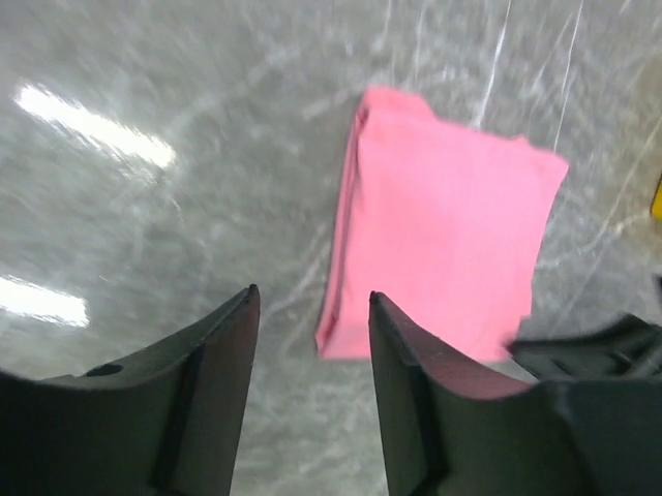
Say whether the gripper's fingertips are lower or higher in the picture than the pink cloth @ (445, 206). In the picture, the gripper's fingertips appear lower than the pink cloth @ (445, 206).
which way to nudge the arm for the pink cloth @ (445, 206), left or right It's right for the pink cloth @ (445, 206).
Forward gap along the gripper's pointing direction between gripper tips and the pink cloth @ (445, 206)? Close to 0.188 metres.
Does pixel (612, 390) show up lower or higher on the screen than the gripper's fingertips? Pixel (612, 390) is lower in the shot.
